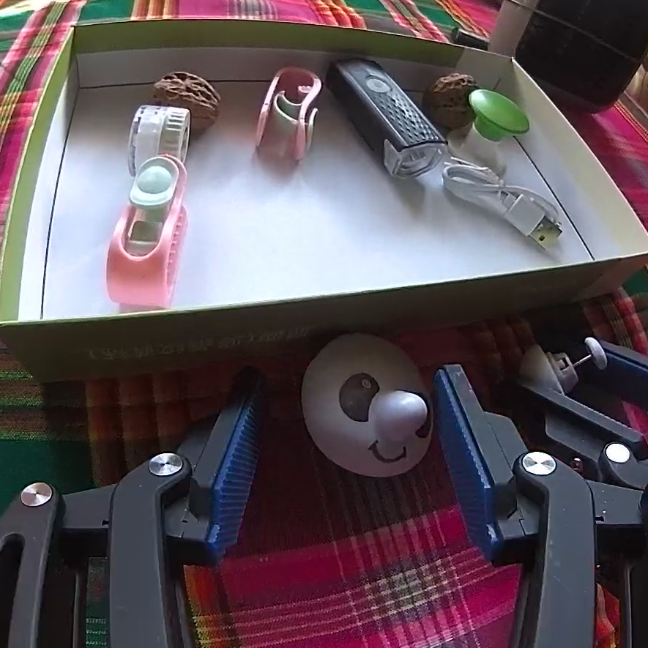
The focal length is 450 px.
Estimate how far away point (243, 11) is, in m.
0.26
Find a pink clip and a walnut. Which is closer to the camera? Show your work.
Pink clip: pixel (294, 89), depth ≈ 19.1 cm
Walnut: pixel (180, 89), depth ≈ 15.6 cm
Comparison: 15.6 < 19.1
Closer: walnut
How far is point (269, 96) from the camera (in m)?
0.18
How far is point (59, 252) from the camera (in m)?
0.13
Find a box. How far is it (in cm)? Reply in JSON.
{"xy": [322, 244], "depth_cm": 16.3}
